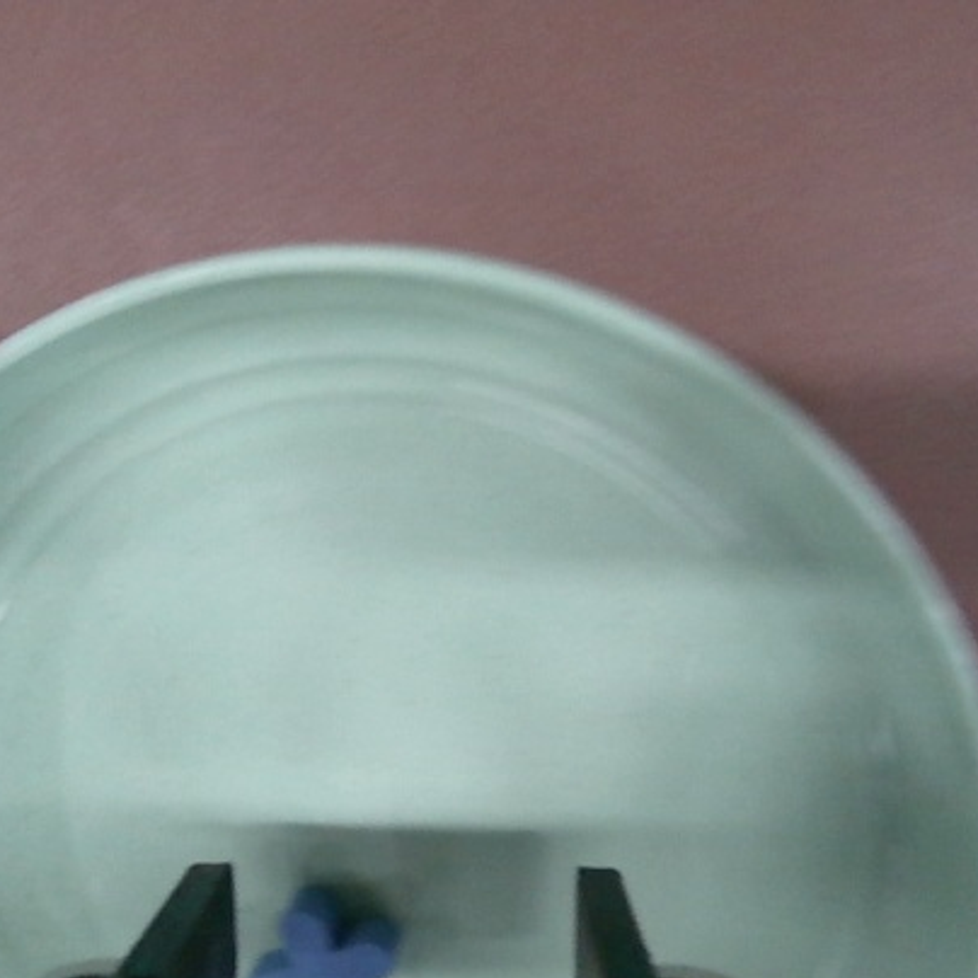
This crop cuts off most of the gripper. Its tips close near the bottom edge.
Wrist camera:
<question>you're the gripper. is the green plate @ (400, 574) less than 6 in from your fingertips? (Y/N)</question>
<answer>Y.</answer>
